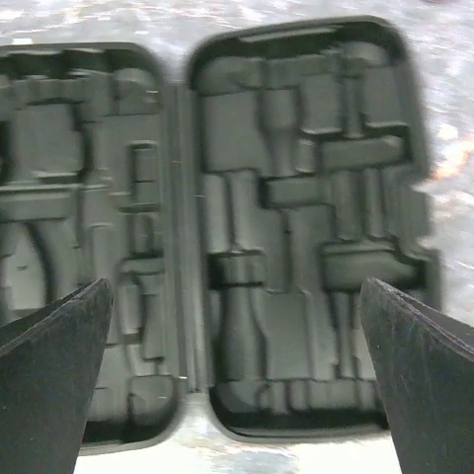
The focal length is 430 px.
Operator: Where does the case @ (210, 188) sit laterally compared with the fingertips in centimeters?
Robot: For the case @ (210, 188): 1.7 cm to the left.
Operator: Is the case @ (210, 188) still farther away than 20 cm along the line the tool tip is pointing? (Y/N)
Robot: N
